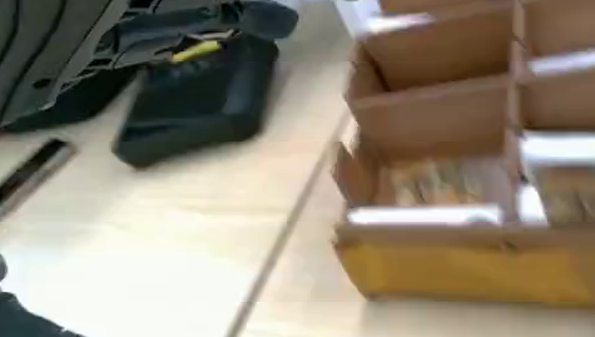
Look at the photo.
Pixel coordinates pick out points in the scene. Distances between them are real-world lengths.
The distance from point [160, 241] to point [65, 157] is 33.8 centimeters.
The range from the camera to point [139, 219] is 55.2 centimeters.
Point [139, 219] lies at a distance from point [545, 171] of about 42.5 centimeters.
